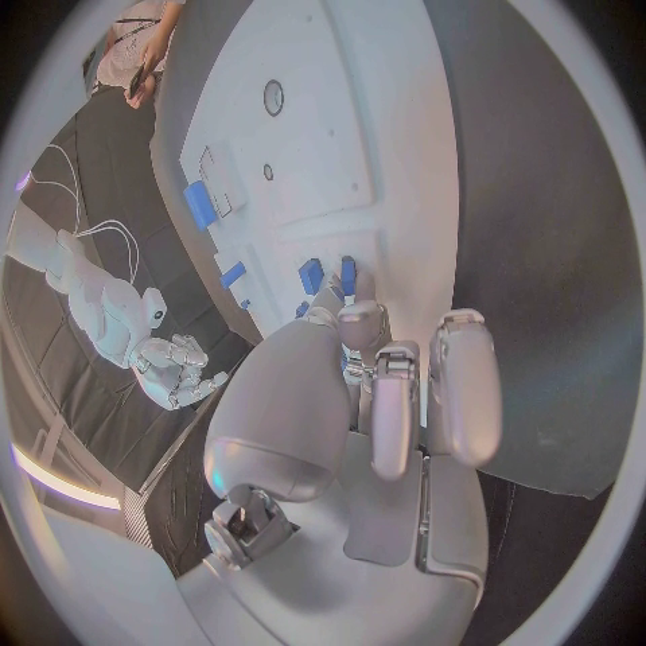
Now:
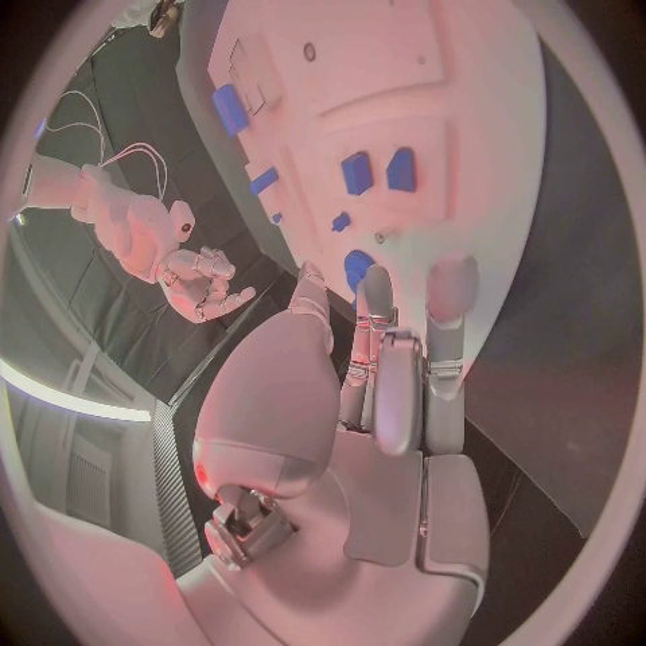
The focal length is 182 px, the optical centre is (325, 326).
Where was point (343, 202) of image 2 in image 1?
[303, 297]
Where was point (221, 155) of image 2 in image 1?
[190, 240]
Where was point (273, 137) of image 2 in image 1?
[240, 237]
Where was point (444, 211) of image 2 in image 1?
[383, 300]
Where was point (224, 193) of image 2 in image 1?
[191, 273]
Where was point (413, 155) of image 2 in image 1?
[354, 262]
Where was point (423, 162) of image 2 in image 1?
[362, 266]
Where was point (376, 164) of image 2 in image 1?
[326, 270]
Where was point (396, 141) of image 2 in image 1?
[340, 252]
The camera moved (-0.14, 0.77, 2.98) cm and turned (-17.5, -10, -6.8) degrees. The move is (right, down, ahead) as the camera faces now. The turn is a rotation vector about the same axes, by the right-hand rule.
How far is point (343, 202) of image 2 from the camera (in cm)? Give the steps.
Match in image 1: (303, 297)
Lens distortion: too large to triangulate
Depth ≈ 17.3 cm
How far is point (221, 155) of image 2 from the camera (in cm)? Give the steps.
Match in image 1: (190, 240)
Lens distortion: too large to triangulate
Depth ≈ 36.4 cm
